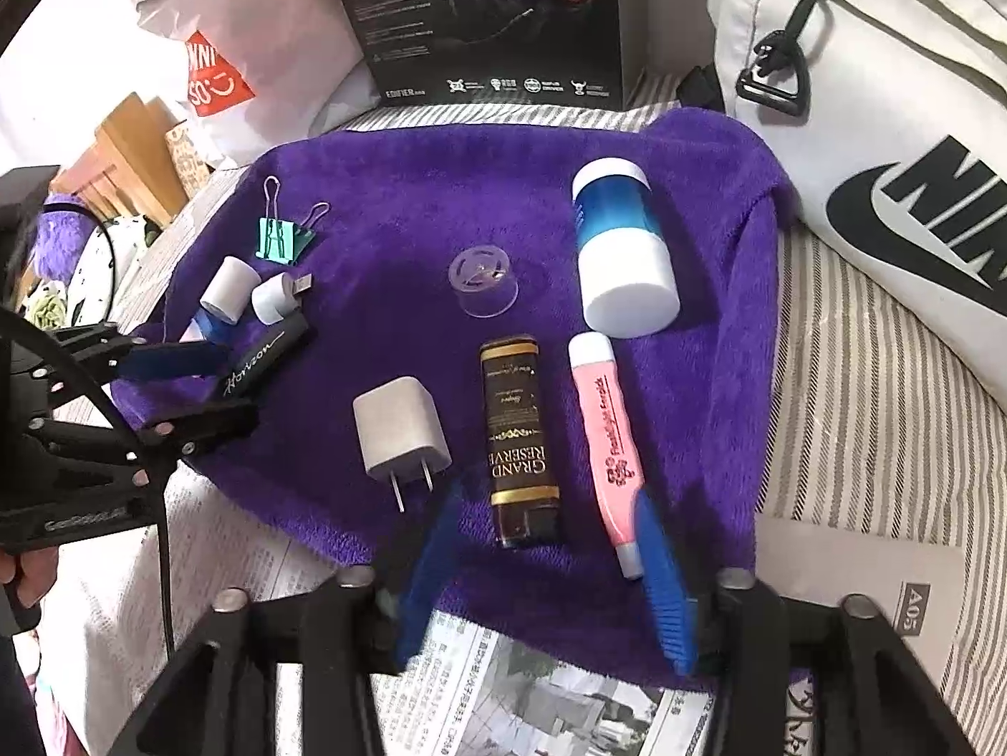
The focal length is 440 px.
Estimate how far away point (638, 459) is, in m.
0.142
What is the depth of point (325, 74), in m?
0.265
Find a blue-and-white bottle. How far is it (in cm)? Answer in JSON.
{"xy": [623, 251], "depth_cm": 15.1}
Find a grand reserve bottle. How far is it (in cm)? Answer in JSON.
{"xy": [523, 445], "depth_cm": 14.9}
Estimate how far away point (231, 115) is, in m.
0.249
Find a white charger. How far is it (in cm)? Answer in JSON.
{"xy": [401, 431], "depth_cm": 14.1}
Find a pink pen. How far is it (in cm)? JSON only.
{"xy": [609, 445], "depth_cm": 14.4}
